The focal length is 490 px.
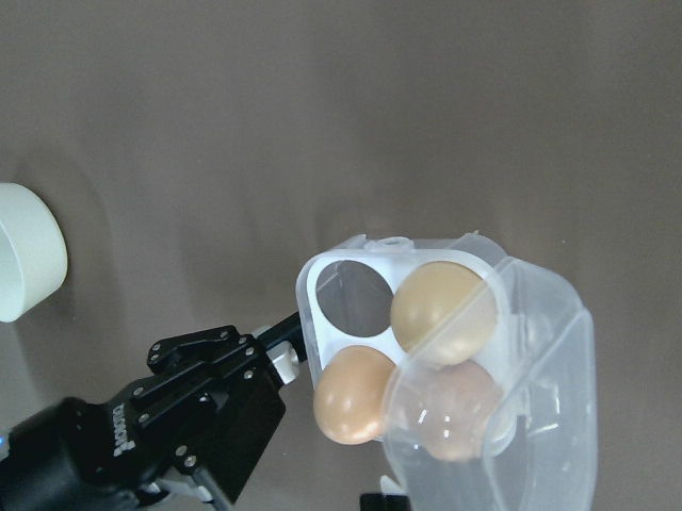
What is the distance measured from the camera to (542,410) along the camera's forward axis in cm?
21.9

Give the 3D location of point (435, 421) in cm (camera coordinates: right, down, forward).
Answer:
(3.9, 7.1, 20.8)

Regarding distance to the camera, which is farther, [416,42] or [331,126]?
[331,126]

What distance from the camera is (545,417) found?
221 mm

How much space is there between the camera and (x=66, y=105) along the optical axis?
356mm

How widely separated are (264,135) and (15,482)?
20.1 cm

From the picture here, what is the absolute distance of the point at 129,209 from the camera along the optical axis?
0.36 meters

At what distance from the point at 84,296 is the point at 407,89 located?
342mm

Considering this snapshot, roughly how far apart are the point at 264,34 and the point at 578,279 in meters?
0.20

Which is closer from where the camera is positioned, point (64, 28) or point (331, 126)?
point (331, 126)

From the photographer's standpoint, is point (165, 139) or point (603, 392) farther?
point (165, 139)

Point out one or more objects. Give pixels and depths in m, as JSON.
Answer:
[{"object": "hinged lid", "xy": [533, 405], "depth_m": 0.216}]

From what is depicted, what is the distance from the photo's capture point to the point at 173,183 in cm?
32.7

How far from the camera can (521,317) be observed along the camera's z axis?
207mm

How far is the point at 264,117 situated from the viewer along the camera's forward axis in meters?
0.27

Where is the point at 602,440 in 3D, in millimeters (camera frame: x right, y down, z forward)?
(123, 88, 232)

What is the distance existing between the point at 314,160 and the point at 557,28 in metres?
0.13

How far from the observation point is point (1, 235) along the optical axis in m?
0.45
